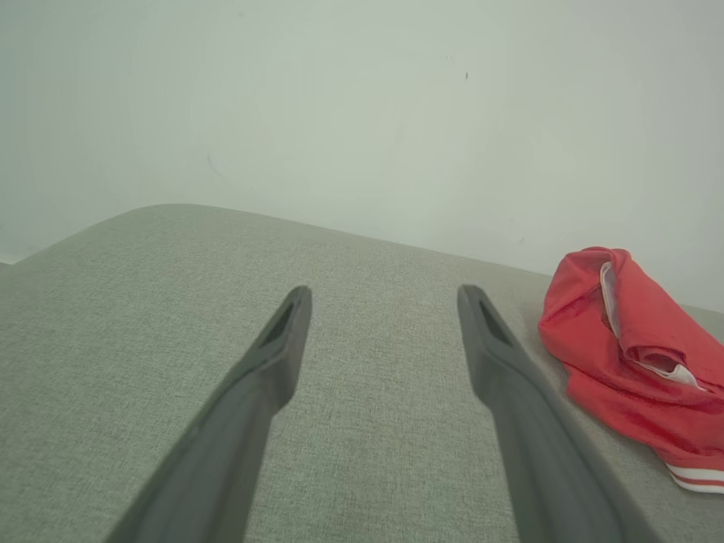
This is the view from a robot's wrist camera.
What's the z-distance of the garment seen at (643, 362) from the camera? A rough figure will do. 10 inches
What is the direct line distance between pixel (162, 403) and the garment seen at (643, 362)? A rough figure will do. 13 inches
Which object, pixel (538, 286) or pixel (478, 489), has more distance to the camera? Pixel (538, 286)
What is the depth value of pixel (529, 292)? A rough figure will do. 17 inches
